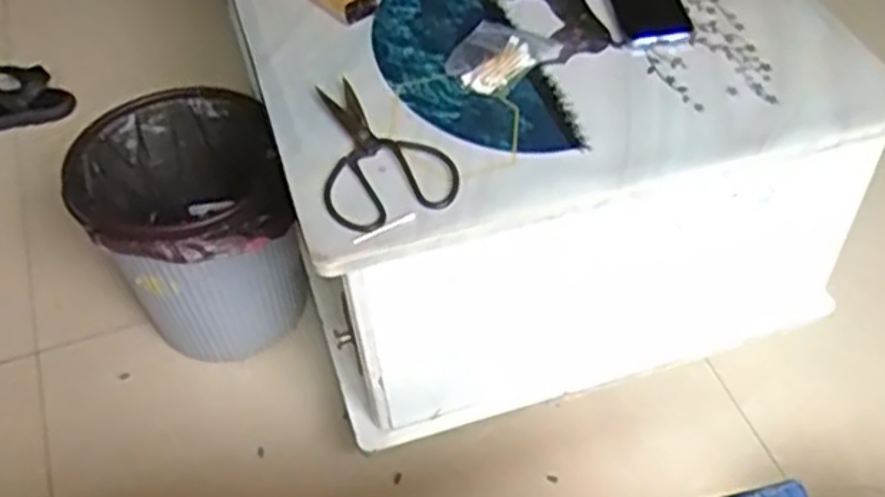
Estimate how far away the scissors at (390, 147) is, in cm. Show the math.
Edges: (346, 79), (346, 230)
True size across the view: about 13.6 cm
Size in the image = 230 - 79 = 151 px
Focal length: about 870 px
Depth = focal length * true size / size in the image = 870 * 13.6 / 151 = 78.4 cm
